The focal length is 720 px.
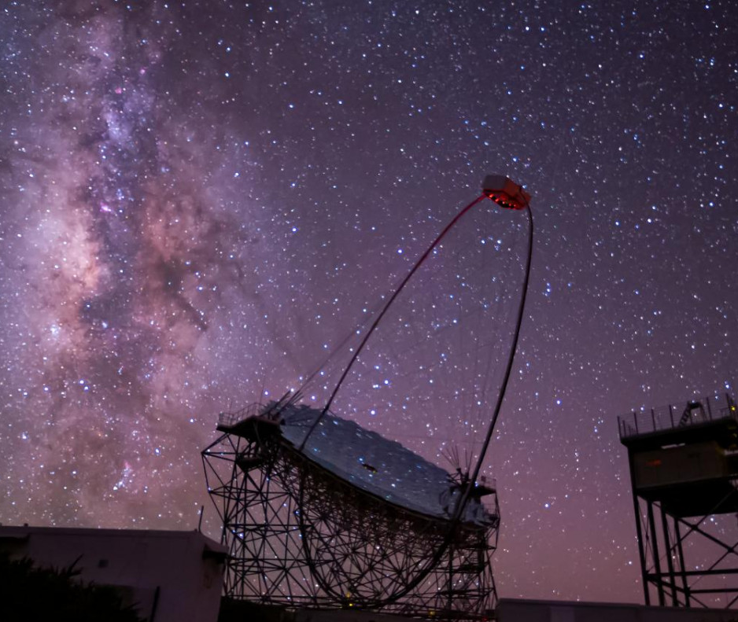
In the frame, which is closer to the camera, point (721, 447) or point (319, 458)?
point (721, 447)

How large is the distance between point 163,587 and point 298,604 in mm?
16011

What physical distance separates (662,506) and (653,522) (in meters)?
1.42

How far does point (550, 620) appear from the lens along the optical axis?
25.0 metres

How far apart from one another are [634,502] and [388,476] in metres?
13.4

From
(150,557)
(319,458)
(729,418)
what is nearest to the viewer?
(150,557)

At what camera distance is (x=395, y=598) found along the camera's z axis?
110 feet

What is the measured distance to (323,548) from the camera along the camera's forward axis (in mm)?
37830

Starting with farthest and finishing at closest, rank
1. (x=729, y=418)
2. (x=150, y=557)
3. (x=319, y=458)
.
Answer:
(x=319, y=458) → (x=729, y=418) → (x=150, y=557)

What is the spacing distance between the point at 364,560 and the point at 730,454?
18816 millimetres

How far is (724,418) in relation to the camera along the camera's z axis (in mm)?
28918

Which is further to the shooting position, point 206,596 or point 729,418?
point 729,418

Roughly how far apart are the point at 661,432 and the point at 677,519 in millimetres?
4480

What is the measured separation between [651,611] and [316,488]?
17018 millimetres

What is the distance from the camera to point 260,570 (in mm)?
37939

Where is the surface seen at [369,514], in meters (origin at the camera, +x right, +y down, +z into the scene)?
(0.00, 10.63, 37.78)

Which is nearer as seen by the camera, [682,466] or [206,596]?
[206,596]

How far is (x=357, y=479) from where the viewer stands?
36462 millimetres

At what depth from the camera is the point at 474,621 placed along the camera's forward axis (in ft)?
137

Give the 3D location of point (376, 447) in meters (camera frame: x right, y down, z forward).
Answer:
(0.40, 7.70, 40.67)

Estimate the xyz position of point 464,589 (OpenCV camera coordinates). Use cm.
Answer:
(577, 1690, 4419)

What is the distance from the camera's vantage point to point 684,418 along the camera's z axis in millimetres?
30428

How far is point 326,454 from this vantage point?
1438 inches
